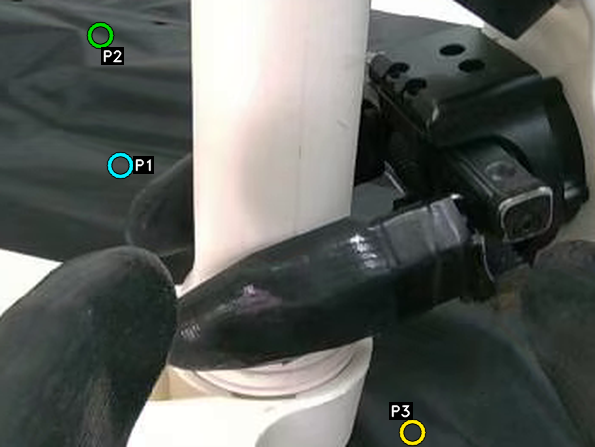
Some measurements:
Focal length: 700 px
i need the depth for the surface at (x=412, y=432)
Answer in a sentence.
It's roughly 205 millimetres from the lens.
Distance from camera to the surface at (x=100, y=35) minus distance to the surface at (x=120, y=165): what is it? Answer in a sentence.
The surface at (x=100, y=35) is 147 millimetres farther back.
